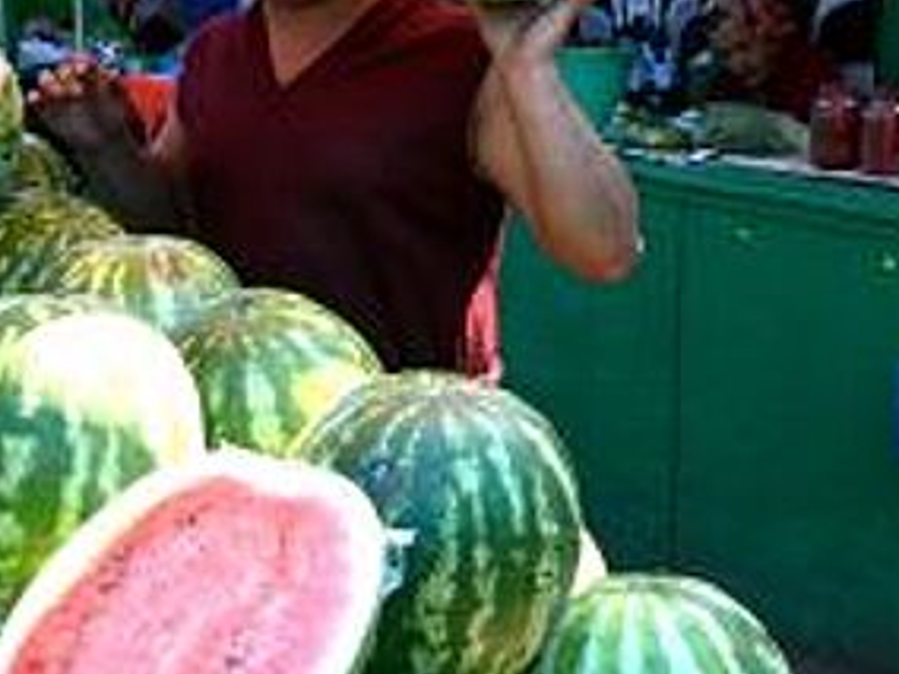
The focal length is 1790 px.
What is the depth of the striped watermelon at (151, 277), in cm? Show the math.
Edges: (40, 288), (239, 282)
Physical size ≈ 20.6 cm
Size in pixels = sqrt((239 - 40)^2 + (288 - 282)^2) = 199 px
Depth = focal length * physical size / size in pixels = 1790 * 20.6 / 199 = 185.3 cm
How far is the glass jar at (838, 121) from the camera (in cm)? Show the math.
Edges: (836, 82), (834, 170)
Physical size ≈ 23.7 cm
Size in pixels = sqrt((836 - 834)^2 + (170 - 82)^2) = 88 px
Depth = focal length * physical size / size in pixels = 1790 * 23.7 / 88 = 482.1 cm
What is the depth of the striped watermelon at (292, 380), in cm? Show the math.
Edges: (210, 444), (350, 325)
Physical size ≈ 16.8 cm
Size in pixels = sqrt((350 - 210)^2 + (444 - 325)^2) = 184 px
Depth = focal length * physical size / size in pixels = 1790 * 16.8 / 184 = 163.4 cm
